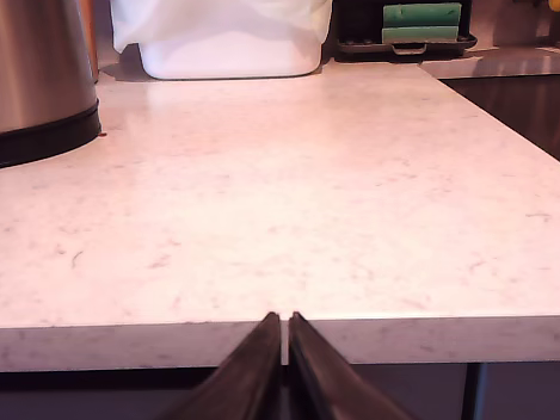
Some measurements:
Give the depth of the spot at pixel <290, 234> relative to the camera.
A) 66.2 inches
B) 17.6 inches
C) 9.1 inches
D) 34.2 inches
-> C)
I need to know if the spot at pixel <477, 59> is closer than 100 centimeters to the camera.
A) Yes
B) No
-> A)
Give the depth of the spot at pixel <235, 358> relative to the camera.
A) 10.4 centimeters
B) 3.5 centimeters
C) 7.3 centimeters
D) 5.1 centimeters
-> A)
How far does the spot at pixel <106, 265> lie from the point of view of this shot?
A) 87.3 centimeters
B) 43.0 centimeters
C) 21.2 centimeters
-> C)
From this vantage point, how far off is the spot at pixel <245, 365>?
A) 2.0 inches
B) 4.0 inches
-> B)
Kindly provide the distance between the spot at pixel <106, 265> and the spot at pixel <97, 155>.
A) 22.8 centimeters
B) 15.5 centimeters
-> B)
